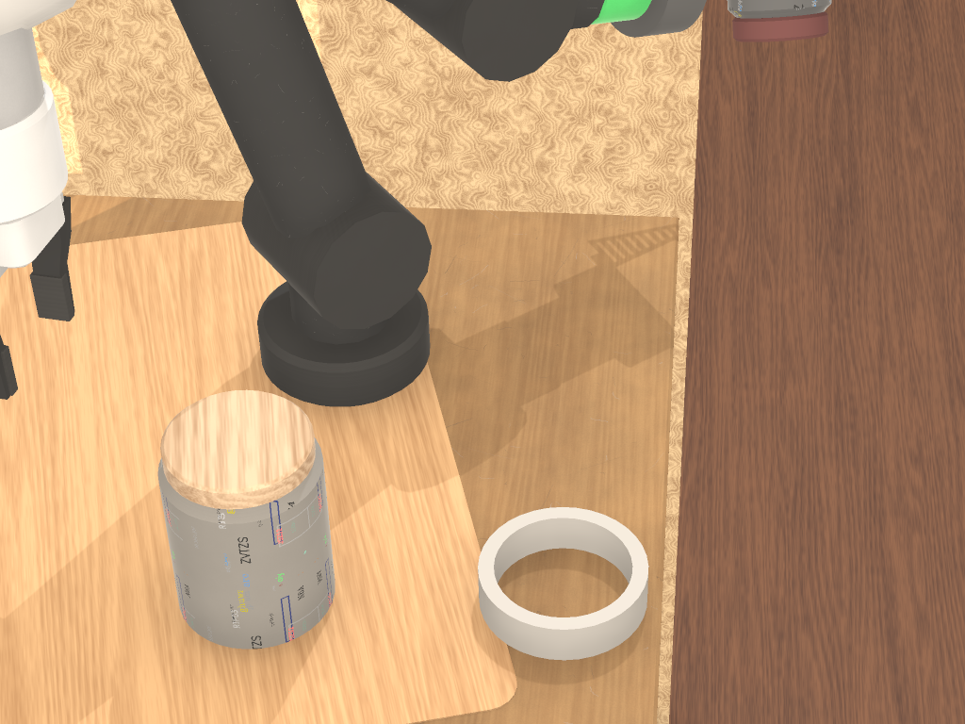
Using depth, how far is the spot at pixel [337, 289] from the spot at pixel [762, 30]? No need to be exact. 1 foot
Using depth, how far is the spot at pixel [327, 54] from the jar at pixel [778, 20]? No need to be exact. 1 foot
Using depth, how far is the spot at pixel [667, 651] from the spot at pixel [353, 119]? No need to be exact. 2 feet
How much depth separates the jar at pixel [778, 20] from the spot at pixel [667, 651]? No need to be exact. 2 feet
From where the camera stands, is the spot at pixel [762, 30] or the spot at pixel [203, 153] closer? the spot at pixel [762, 30]
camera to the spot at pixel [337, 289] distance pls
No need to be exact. 4 feet
